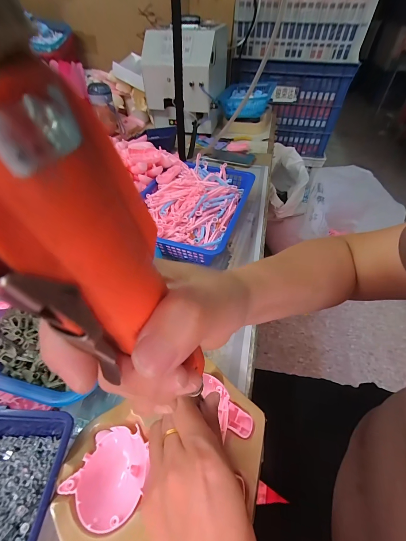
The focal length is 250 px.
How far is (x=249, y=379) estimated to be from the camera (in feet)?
1.077

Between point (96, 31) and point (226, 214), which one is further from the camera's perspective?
point (96, 31)

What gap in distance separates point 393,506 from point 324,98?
1408mm

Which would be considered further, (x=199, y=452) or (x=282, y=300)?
(x=282, y=300)

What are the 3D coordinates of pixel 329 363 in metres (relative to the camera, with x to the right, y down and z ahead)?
(0.534, 0.394, 1.054)

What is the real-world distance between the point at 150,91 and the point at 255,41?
0.573m

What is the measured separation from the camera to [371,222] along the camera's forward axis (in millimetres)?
1281

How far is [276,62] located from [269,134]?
42.6cm

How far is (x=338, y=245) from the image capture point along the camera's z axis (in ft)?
0.932

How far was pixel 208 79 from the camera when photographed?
0.721m

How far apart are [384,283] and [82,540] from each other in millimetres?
350

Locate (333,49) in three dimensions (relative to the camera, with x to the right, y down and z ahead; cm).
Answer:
(53.7, -90.8, 102.5)

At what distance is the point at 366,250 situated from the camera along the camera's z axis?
27.3 centimetres

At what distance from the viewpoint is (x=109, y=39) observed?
0.897m

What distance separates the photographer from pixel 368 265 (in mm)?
263

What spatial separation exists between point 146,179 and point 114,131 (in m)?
0.435

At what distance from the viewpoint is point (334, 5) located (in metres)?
0.890

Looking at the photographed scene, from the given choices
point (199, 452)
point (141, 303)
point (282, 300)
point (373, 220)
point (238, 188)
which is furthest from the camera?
point (373, 220)

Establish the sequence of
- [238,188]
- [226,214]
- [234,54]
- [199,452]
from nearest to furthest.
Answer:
[199,452] → [226,214] → [238,188] → [234,54]

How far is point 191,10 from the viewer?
1.010 meters

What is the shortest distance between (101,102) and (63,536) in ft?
2.936

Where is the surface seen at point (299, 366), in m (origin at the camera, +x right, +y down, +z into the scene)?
(0.406, 0.405, 1.050)

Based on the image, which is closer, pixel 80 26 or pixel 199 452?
pixel 199 452
